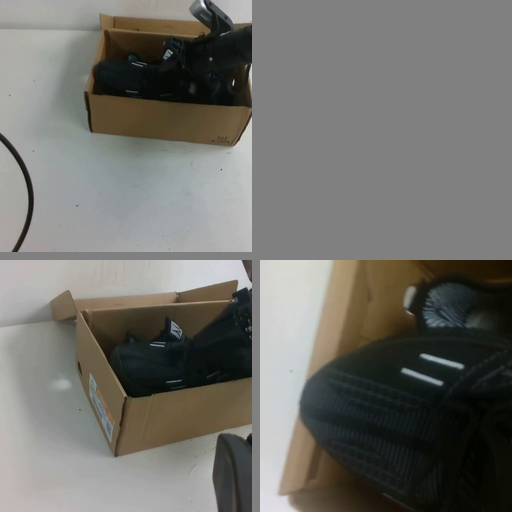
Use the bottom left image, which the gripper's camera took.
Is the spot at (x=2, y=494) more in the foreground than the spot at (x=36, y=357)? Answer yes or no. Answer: yes
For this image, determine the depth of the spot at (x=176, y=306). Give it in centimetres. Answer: 59.0cm
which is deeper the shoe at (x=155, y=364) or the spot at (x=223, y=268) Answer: the spot at (x=223, y=268)
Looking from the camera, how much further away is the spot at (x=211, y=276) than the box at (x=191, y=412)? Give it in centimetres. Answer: 38.6cm
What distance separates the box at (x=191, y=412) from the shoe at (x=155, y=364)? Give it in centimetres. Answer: 8.7cm
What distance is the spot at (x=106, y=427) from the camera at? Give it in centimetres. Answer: 48.3cm
